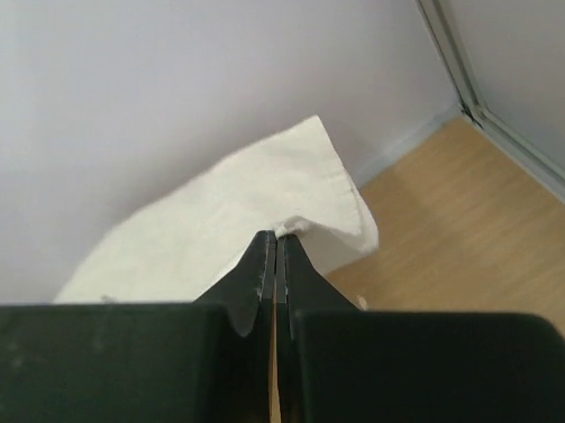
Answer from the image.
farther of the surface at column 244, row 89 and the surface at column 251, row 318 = surface at column 244, row 89
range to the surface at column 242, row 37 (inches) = 22.1
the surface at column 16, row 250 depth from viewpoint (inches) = 26.4
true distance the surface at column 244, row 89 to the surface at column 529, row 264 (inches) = 17.4
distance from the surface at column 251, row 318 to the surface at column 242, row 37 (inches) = 21.5
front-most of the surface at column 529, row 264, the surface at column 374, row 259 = surface at column 529, row 264
